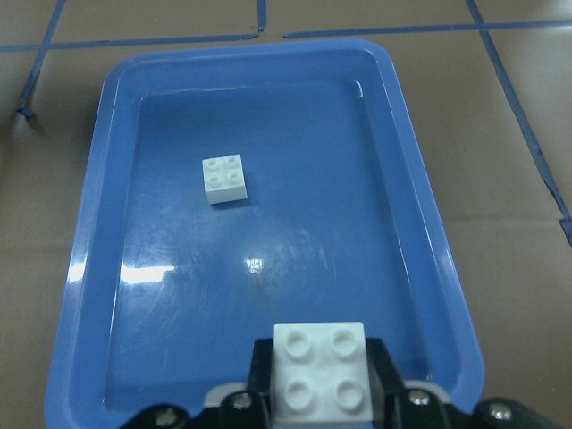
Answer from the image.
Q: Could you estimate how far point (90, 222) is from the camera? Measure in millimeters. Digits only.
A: 303
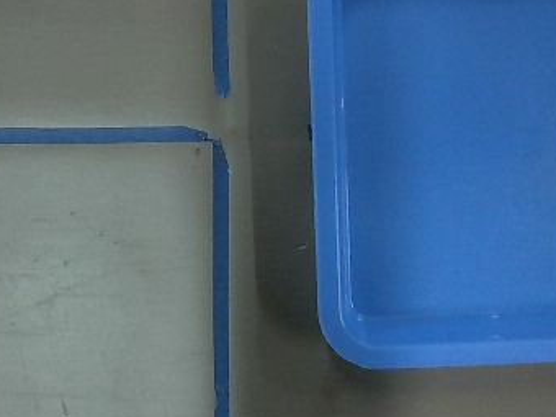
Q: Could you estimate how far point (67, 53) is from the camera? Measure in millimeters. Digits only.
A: 466
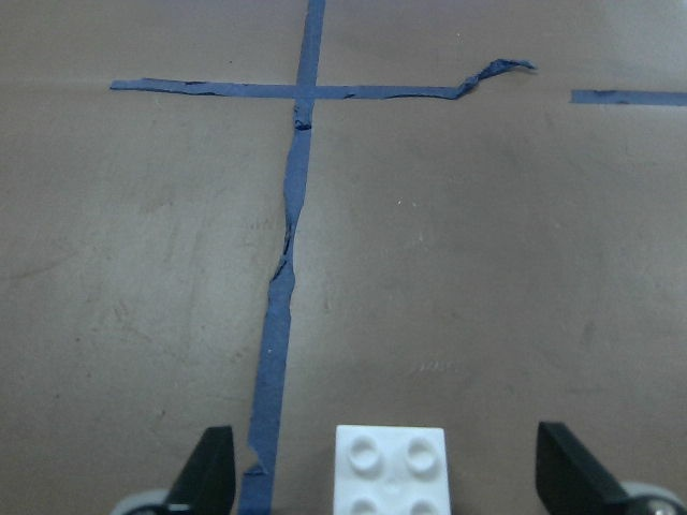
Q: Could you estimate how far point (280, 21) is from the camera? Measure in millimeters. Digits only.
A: 290
